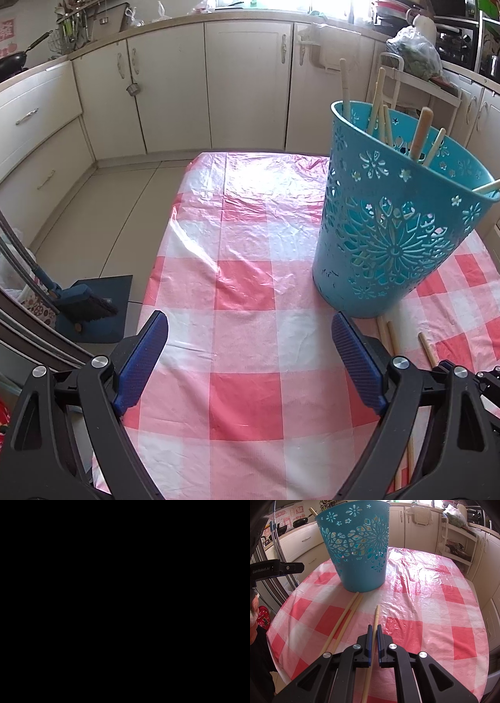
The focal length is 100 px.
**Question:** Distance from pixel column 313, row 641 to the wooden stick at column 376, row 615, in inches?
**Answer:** About 4 inches.

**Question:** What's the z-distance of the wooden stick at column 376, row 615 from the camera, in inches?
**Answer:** About 6 inches.

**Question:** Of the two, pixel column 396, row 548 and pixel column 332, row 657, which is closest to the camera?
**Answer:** Pixel column 332, row 657.

